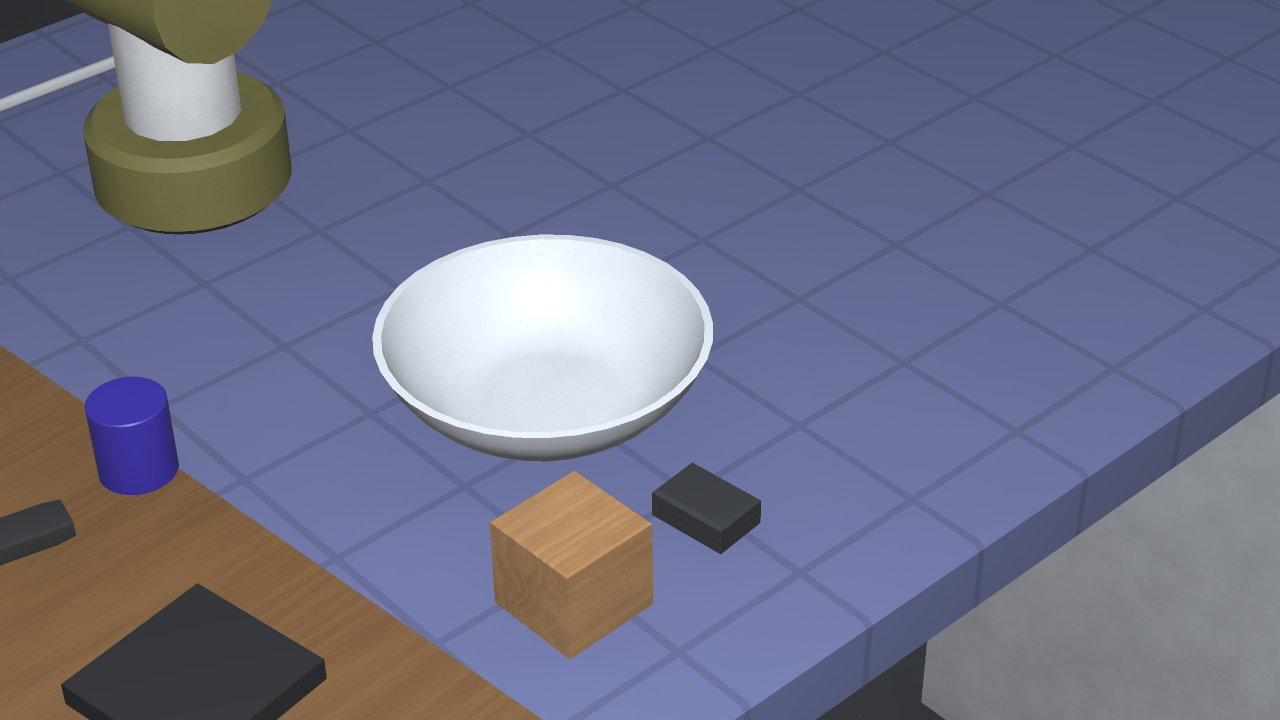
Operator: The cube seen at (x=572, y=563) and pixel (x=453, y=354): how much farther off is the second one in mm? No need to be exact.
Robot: 127
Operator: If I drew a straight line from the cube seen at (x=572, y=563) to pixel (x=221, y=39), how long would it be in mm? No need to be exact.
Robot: 283
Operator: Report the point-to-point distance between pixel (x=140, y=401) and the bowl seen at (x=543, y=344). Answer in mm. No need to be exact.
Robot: 149
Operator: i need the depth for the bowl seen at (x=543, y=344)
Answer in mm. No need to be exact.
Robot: 809
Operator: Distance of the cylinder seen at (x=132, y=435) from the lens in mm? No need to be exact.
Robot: 734
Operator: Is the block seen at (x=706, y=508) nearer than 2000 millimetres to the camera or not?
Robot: yep
